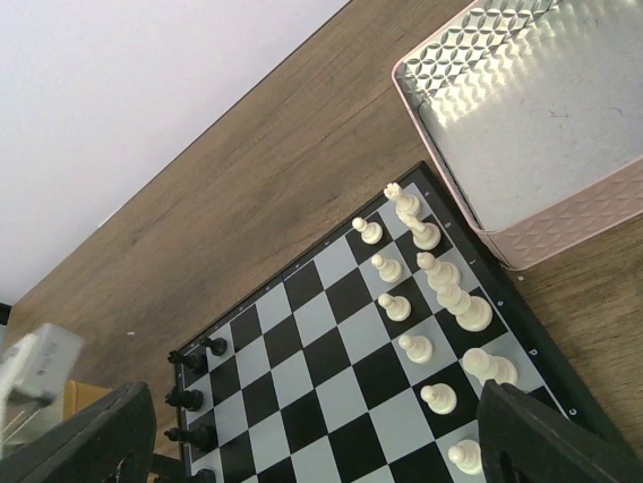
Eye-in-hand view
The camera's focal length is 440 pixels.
<question>Now determine: the point at x=288, y=458 or the point at x=221, y=243, which is farther from the camera?</question>
<answer>the point at x=221, y=243</answer>
<question>Tell me the distance between the camera and the point at x=26, y=215. [mm] No need to be exact.</question>
<answer>approximately 671 millimeters</answer>
<question>Is it the case that the point at x=603, y=291 lies farther from the camera than the point at x=156, y=53? (yes/no)</question>
<answer>no</answer>
<question>what depth is the point at x=2, y=47 at
[mm] No need to be exact.</question>
<answer>approximately 490 millimeters</answer>
<question>What's the camera depth reading for the point at x=152, y=305? [mm] No need to be exact.</question>
<answer>approximately 494 millimeters</answer>
<question>What's the as-the-crow-flies distance from the point at x=221, y=243 to the point at x=603, y=291? [mm] No need to be exact.</question>
<answer>approximately 342 millimeters</answer>
